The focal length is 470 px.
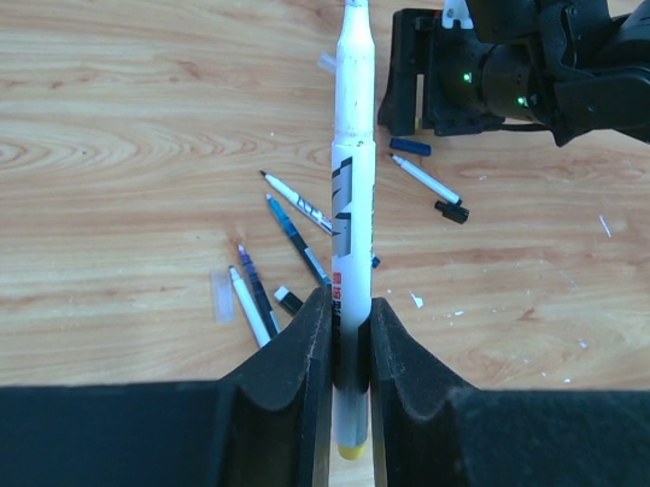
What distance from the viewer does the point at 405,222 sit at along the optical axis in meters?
0.45

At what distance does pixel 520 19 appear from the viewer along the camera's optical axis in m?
0.27

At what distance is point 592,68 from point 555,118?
0.04 meters

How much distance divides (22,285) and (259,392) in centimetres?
35.8

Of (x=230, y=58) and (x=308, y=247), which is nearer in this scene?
(x=308, y=247)

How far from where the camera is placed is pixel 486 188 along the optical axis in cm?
48.5

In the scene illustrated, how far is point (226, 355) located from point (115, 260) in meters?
0.12

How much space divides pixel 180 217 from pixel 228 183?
52 millimetres

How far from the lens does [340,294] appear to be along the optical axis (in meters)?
0.12

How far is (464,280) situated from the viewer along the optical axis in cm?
44.4

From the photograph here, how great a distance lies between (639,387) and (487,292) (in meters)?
0.19

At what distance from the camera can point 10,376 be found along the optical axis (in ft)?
1.12

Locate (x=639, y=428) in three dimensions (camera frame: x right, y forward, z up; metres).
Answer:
(0.022, 0.031, -0.013)

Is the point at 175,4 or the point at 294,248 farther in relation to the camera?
the point at 175,4

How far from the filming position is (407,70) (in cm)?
38.4

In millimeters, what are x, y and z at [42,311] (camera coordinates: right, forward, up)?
(-208, 358, -50)

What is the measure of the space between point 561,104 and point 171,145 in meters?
0.32

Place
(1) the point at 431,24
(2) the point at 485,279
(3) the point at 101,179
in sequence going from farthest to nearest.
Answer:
(2) the point at 485,279
(3) the point at 101,179
(1) the point at 431,24

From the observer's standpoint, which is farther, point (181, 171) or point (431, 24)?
point (181, 171)

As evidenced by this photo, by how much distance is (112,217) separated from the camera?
1.285ft

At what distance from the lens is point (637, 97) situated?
234 mm

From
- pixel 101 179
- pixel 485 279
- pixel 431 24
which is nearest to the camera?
pixel 431 24

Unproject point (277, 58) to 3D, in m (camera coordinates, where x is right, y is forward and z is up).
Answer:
(-0.047, 0.479, 0.187)
